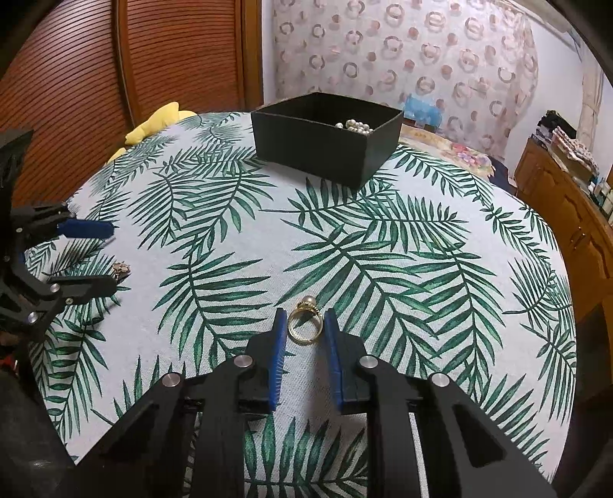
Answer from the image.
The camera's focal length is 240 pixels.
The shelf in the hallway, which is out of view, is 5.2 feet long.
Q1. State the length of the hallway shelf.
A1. 5.2 feet

Q2. What is the depth value of the spot at pixel (279, 90) (cm)? Round it.
A2. Approximately 192 cm.

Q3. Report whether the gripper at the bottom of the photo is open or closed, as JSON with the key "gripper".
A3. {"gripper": "open"}

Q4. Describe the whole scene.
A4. A table covered with a white cloth printed with green palm leaves fills most of the view, with a ring near the gripper and a black open box of pearly beads further back. Part of another robotic arm or gripper shows at the left edge. Behind the table are wooden furniture and a pale curtain with a circle pattern.

Q5. Can you see whether the round table @ (422, 249) or the pearl @ (305, 321) is farther from the camera?
A5. The more distant is the round table.

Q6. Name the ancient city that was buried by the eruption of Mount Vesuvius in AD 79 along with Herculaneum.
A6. Pompeii was buried along with Herculaneum by that eruption.

Q7. between the spot at pixel (276, 171) and the spot at pixel (269, 420) which is further from camera
A7. The farther one is the spot at pixel (276, 171).

Q8. Find the depth of the spot at pixel (260, 164). [cm] Round it.
A8. Approximately 24 cm.

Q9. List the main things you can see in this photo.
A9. There are gripper jaws, rings, a black box with pearly beads inside, a yellow object, a table with a leaf-patterned cloth, a patterned curtain and wooden furniture.

